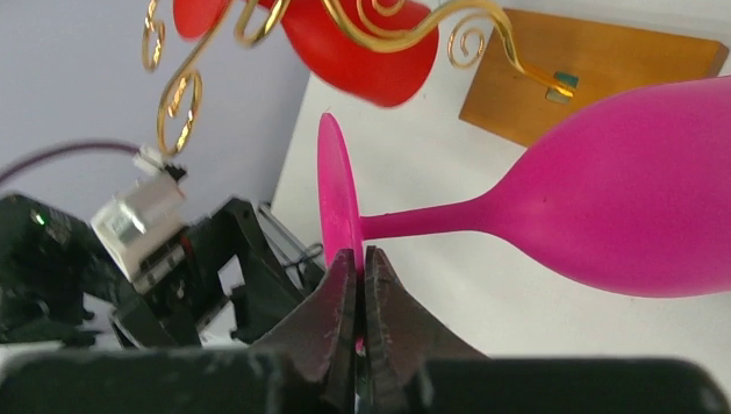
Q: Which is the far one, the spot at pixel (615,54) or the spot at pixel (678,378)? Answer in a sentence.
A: Of the spot at pixel (615,54) and the spot at pixel (678,378), the one farther from the camera is the spot at pixel (615,54).
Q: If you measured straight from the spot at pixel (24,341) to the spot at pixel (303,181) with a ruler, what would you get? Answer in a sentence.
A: Taking depth into account, the spot at pixel (24,341) and the spot at pixel (303,181) are 46.4 cm apart.
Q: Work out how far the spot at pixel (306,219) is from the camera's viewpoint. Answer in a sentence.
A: The distance from the camera to the spot at pixel (306,219) comes out to 79.4 cm.
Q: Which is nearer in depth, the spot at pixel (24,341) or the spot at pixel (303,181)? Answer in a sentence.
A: The spot at pixel (24,341) and the spot at pixel (303,181) differ in depth, and the closer of them is the spot at pixel (24,341).
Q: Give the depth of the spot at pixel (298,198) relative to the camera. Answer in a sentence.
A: The camera is separated from the spot at pixel (298,198) by 81.9 cm.
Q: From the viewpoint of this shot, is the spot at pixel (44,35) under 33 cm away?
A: no
